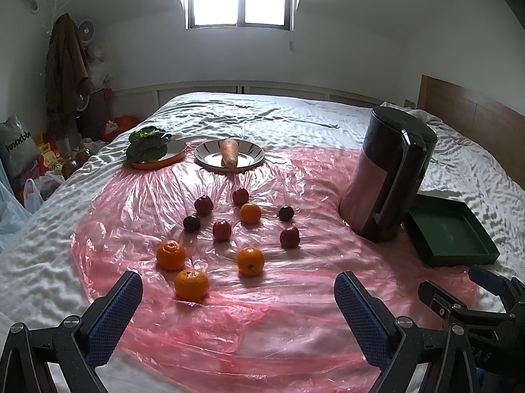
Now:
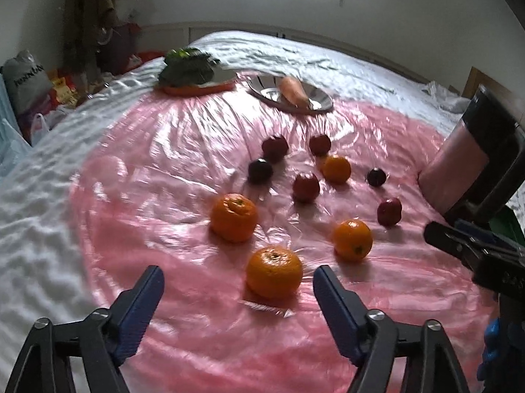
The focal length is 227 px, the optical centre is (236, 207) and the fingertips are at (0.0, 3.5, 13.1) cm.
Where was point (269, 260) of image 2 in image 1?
[183, 276]
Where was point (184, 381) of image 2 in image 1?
[136, 344]
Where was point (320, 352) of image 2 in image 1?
[213, 327]
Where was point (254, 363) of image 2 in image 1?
[175, 333]
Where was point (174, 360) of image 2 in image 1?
[131, 333]
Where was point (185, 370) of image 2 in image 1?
[137, 338]
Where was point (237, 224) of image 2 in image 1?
[170, 258]
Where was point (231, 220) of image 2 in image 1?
[167, 256]
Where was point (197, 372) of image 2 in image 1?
[144, 339]
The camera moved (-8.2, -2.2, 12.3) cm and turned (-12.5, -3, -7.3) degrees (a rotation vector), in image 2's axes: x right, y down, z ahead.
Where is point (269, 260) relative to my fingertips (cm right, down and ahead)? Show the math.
In image 1: (183, 276)
Lens distortion: small
Without the rotation = (183, 276) rotated by (12.5, 3, 7.3) degrees = (192, 218)
Shift in x = 192 − 269 = -77 px
Pixels from centre = 192 − 236 = -44 px
Depth = (focal length × move right − pixels from centre × move ahead) ÷ shift = (227 × (-8.2) − (-44) × 12.3) ÷ (-77) = (-1861.4 − (-541.2)) ÷ (-77) = -1320.2 ÷ (-77) = 17.1 cm
Right of the camera = (x − centre x) × depth ÷ focal length = (269 − 236) × 17.1 ÷ 227 = 2.5 cm
Down from the camera = (y − centre y) × depth ÷ focal length = (260 − 207) × 17.1 ÷ 227 = 4.0 cm
Offset = (right, down, depth) − fingertips = (2.5, 4.0, 17.1) − (0.0, 3.5, 13.1) = (2.5, 0.5, 4.0) cm
Is that point where the fingertips would close? no
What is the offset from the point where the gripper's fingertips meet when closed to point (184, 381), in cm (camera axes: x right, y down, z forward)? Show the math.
In image 1: (136, 344)
Lens distortion: large, but it has little effect on this depth
Without the rotation = (136, 344) rotated by (12.5, 3, 7.3) degrees = (146, 270)
Shift in y = 270 − 381 = -111 px
Pixels from centre = 270 − 207 = 63 px
Depth = (focal length × move down − pixels from centre × move ahead) ÷ shift = (227 × (-2.2) − 63 × 12.3) ÷ (-111) = (-499.4 − 774.9) ÷ (-111) = -1274.3 ÷ (-111) = 11.5 cm
Right of the camera ≈ -3.5 cm
Down from the camera ≈ 11.6 cm
Offset = (right, down, depth) − fingertips = (-3.5, 11.6, 11.5) − (0.0, 3.5, 13.1) = (-3.5, 8.1, -1.6) cm
Is that point where the fingertips would close? no
